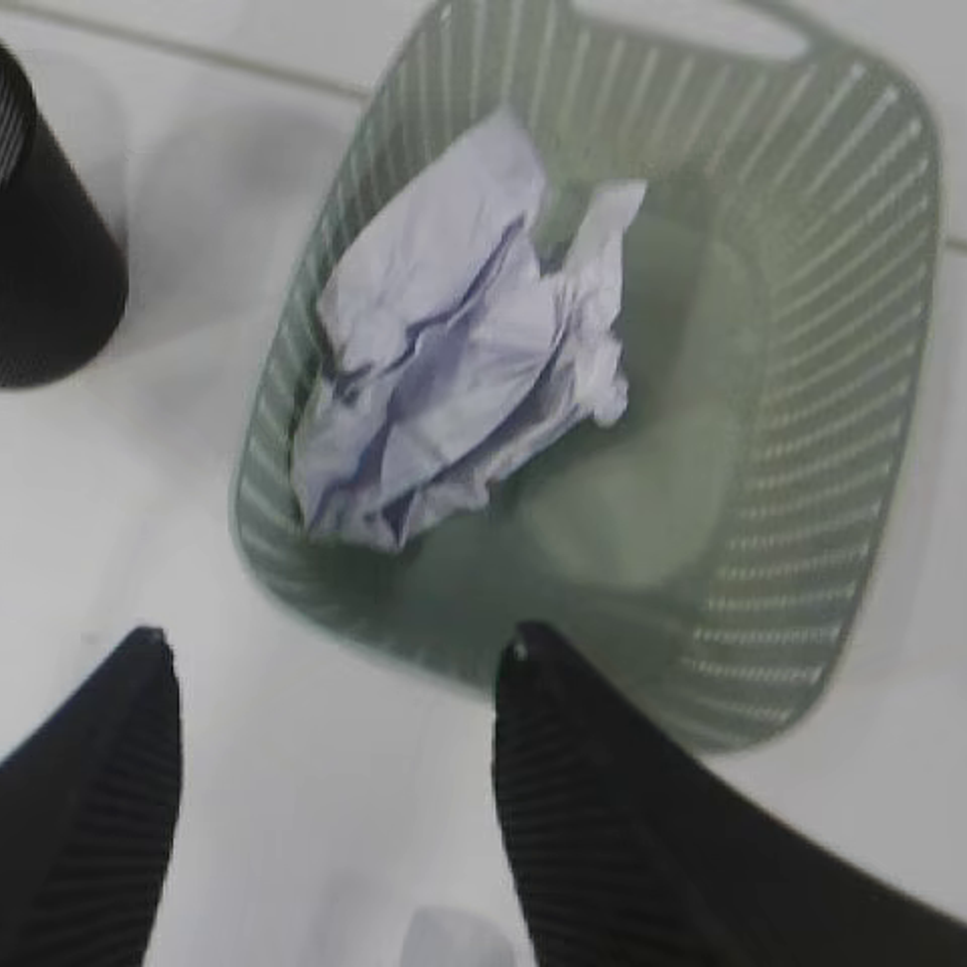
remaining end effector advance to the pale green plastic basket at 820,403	6.8 inches.
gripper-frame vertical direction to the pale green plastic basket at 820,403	Down.
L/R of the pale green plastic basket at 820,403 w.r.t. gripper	Right.
